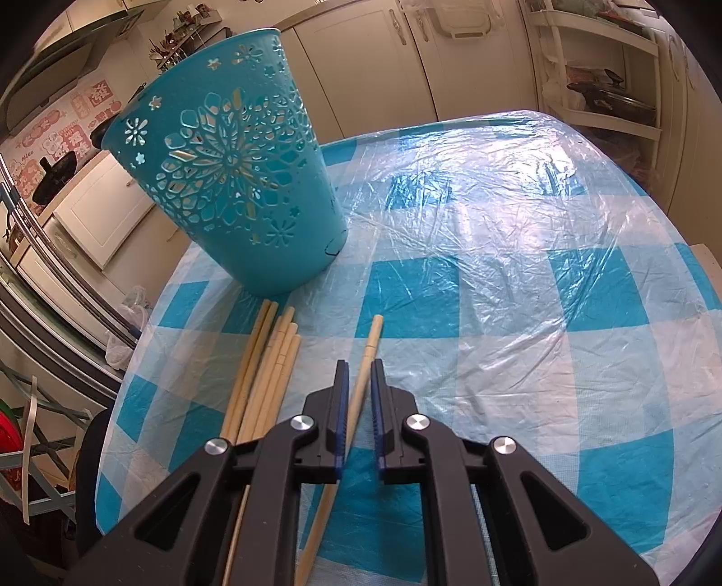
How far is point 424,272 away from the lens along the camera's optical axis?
158 millimetres

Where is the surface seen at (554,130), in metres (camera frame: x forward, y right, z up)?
(0.207, 0.215, 0.191)

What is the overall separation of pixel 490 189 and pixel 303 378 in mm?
186

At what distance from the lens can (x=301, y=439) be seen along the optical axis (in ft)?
0.236

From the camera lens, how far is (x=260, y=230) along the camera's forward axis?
146 millimetres

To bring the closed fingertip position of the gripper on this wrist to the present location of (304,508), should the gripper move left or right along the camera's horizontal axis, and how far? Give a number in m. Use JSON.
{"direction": "left", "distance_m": 0.026}

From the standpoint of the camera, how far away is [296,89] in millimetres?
125

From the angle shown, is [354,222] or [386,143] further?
[386,143]

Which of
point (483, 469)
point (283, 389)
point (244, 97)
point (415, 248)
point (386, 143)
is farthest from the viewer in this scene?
point (386, 143)

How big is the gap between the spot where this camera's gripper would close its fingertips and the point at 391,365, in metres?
0.015

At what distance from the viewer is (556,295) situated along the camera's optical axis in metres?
0.117

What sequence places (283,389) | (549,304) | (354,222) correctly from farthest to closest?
(354,222)
(283,389)
(549,304)

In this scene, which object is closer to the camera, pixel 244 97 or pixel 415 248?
pixel 244 97

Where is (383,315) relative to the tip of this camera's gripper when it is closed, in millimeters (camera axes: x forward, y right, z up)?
(20, 11, 29)

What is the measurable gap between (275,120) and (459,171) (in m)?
0.161

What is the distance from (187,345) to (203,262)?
0.365 feet

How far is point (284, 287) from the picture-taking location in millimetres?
184

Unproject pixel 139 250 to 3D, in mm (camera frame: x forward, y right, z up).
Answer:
(865, -920, 214)

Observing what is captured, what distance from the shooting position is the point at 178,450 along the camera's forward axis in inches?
5.29

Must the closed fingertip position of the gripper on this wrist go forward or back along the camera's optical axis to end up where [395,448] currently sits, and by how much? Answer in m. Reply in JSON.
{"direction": "back", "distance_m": 0.058}

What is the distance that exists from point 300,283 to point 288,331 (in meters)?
0.040

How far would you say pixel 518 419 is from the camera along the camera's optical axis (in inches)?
3.62

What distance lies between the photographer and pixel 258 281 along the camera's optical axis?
0.179 metres

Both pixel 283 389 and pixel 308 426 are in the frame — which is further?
pixel 283 389

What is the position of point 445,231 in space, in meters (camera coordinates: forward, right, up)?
(0.172, 0.056, 0.046)

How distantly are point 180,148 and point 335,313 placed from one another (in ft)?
0.407

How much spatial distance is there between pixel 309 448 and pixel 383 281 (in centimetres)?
11.2
